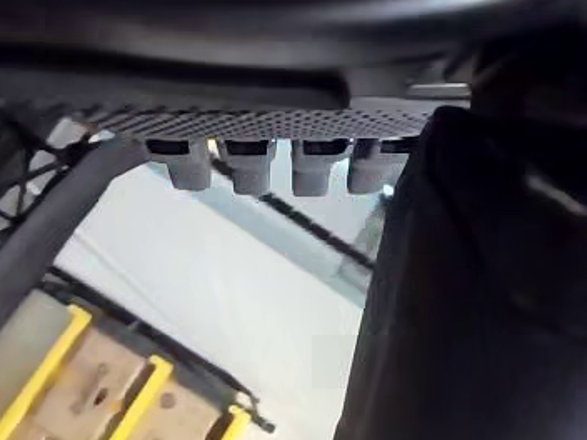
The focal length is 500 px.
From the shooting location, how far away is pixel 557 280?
4.6 cm

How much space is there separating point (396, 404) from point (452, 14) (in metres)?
0.041

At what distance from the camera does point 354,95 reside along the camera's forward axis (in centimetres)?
6.1

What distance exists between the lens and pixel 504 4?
45 millimetres

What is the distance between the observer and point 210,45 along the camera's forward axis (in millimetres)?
49

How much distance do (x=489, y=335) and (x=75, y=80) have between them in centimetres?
5.2

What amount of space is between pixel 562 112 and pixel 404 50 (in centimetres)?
1.7

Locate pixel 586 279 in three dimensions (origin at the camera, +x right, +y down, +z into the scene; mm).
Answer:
(26, 5, 45)

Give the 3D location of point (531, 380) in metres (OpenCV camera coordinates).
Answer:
(0.022, 0.015, 0.047)

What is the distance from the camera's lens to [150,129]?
0.274ft

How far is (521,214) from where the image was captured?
0.154 feet

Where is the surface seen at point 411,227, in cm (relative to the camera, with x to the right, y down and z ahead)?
(1.3, 0.1, 5.6)

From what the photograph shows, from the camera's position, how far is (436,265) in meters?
0.053

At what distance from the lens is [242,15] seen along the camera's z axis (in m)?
0.047

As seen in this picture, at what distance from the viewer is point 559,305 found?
1.80 inches

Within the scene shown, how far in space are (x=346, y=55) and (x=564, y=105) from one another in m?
0.023

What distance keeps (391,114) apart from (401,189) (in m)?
0.014
